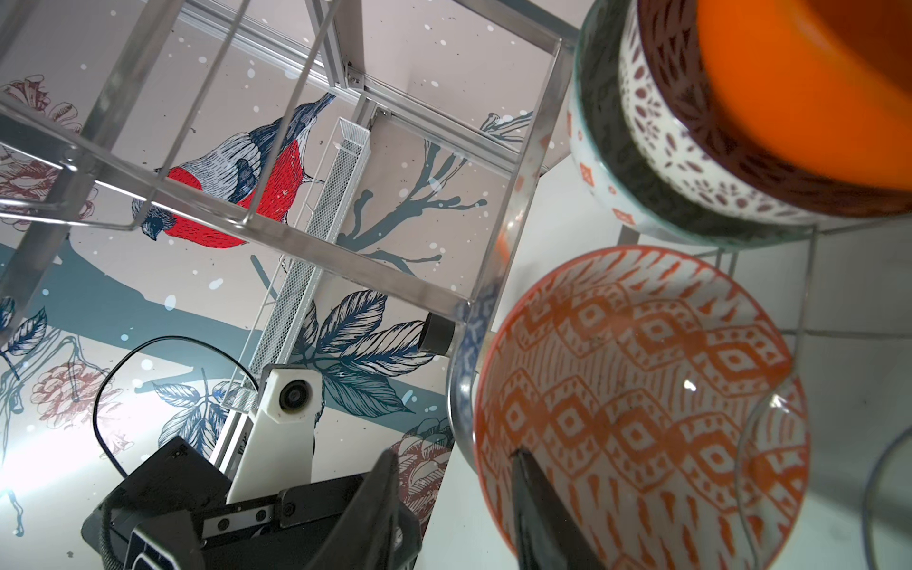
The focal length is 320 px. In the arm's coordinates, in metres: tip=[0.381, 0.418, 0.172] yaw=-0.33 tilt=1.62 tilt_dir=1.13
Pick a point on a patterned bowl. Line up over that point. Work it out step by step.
Patterned bowl: at (638, 355)
Where the gripper would land: (719, 568)
Offset right in the picture ≈ 0.037 m (as if seen from straight overhead; perspective puts the point's pixel left of the landing spot)
Offset up in the picture ≈ 0.059 m
Picture right, in the arm's axes = (cos(yaw), sin(yaw)) = (cos(-0.33), sin(-0.33)) = (0.946, -0.324)
Picture up, in the arm's axes = (-sin(yaw), cos(yaw)) = (0.324, 0.946)
Move = offset right * picture right + offset up * picture up = 0.037 * (0.946, -0.324) + 0.059 * (0.324, 0.946) = (0.054, 0.044) m
New position = tip + move = (0.381, 0.418) + (0.054, 0.044) = (0.435, 0.462) m
Distance to move = sqrt(0.054^2 + 0.044^2) = 0.070 m
Lined up before moving (within 0.02 m)? 0.070 >= 0.02, so no
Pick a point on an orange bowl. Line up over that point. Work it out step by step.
Orange bowl: at (809, 64)
Where the gripper would land: (719, 568)
Offset right in the picture ≈ 0.120 m
Offset up in the picture ≈ 0.003 m
Picture right, in the arm's axes = (cos(yaw), sin(yaw)) = (cos(-0.33), sin(-0.33)) = (0.946, -0.324)
Picture up, in the arm's axes = (-sin(yaw), cos(yaw)) = (0.324, 0.946)
Move = offset right * picture right + offset up * picture up = 0.120 * (0.946, -0.324) + 0.003 * (0.324, 0.946) = (0.114, -0.036) m
New position = tip + move = (0.381, 0.418) + (0.114, -0.036) = (0.495, 0.382) m
Distance to move = sqrt(0.114^2 + (-0.036)^2) = 0.120 m
Lined up before moving (within 0.02 m)? 0.120 >= 0.02, so no
